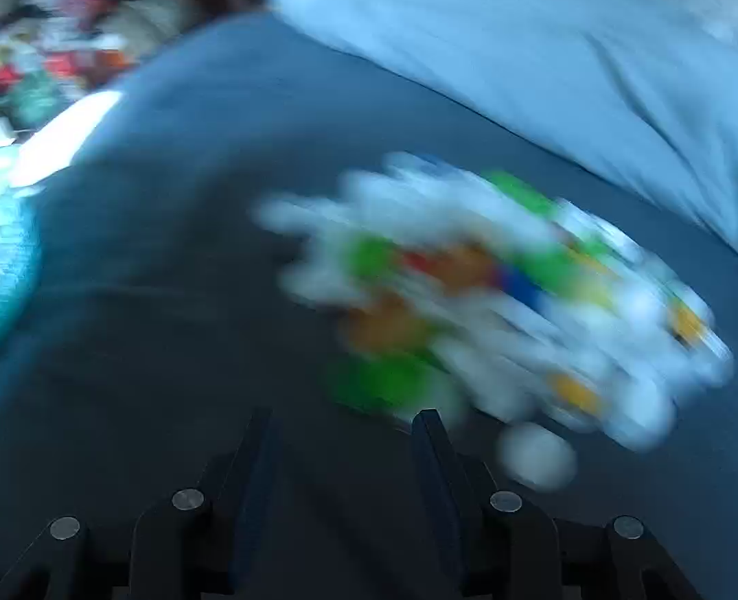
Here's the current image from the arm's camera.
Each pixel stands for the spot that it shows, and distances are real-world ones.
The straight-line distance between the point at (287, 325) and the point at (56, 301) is 209 mm.
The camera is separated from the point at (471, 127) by 439 mm.
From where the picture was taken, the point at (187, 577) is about 53 mm away.
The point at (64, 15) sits 1048 mm from the camera.
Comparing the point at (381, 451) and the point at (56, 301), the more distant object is the point at (56, 301).
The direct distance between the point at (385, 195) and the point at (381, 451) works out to 169 mm.
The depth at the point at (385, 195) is 285 mm.
